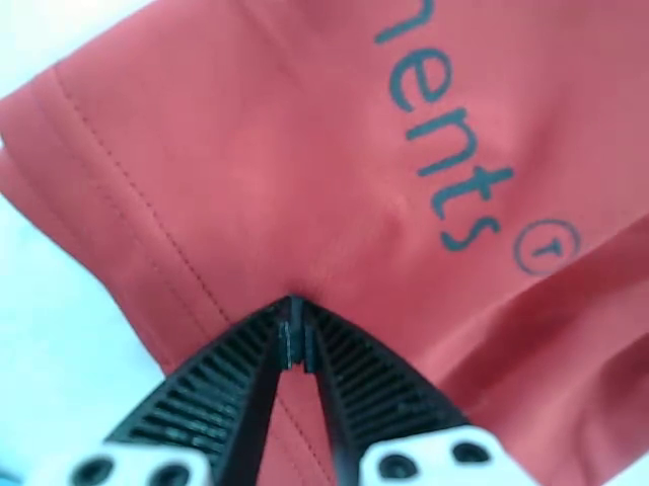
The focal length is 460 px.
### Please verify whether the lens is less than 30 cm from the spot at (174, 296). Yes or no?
yes

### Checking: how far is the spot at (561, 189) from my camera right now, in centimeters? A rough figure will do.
It's 13 cm away.

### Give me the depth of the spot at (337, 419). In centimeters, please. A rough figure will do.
About 9 cm.

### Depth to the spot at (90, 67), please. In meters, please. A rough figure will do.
Somewhere near 0.11 m.

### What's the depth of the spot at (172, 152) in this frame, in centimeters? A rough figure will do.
Somewhere near 11 cm.

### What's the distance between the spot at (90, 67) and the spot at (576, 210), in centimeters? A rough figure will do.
About 13 cm, straight-line.

